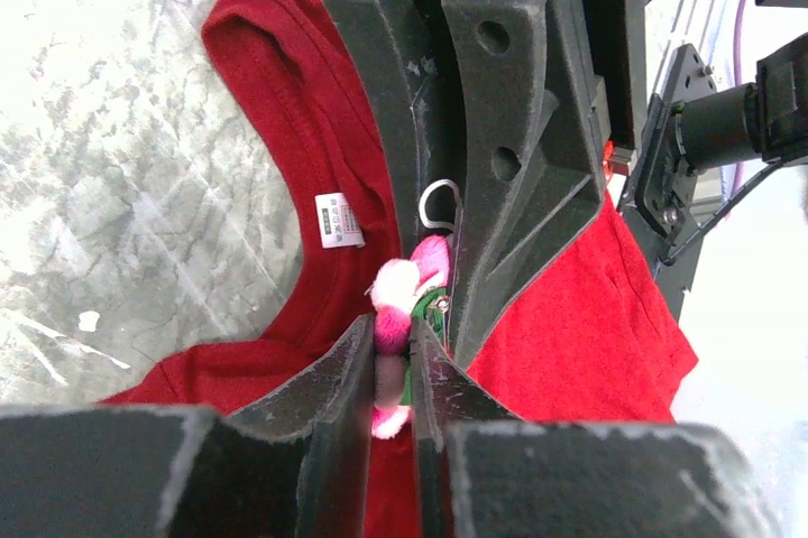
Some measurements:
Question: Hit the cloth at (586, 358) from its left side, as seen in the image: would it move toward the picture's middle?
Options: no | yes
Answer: no

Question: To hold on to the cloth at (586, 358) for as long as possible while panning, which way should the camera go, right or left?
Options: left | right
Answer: right

